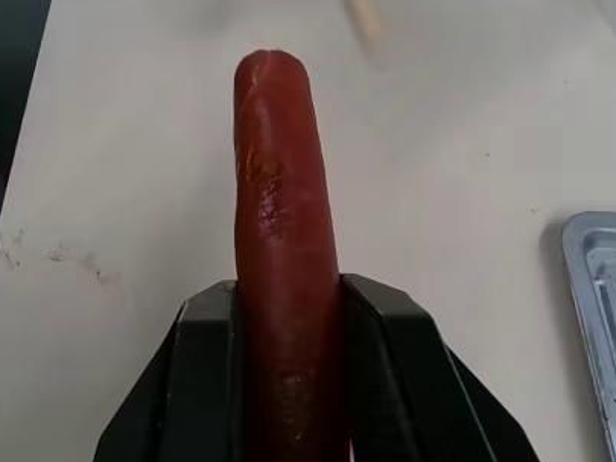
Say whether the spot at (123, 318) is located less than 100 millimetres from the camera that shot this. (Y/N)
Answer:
N
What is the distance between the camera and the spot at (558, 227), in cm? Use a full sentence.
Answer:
The distance from the camera to the spot at (558, 227) is 21.6 centimetres.
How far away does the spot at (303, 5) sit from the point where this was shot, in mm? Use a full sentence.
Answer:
Measured from the camera, the spot at (303, 5) is 259 millimetres away.
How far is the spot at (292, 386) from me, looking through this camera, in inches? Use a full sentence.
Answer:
The spot at (292, 386) sits 3.2 inches from the camera.
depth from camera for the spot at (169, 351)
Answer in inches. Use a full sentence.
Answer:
From where the picture was taken, the spot at (169, 351) is about 2.9 inches away.
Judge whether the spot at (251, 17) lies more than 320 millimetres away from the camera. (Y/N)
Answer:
N
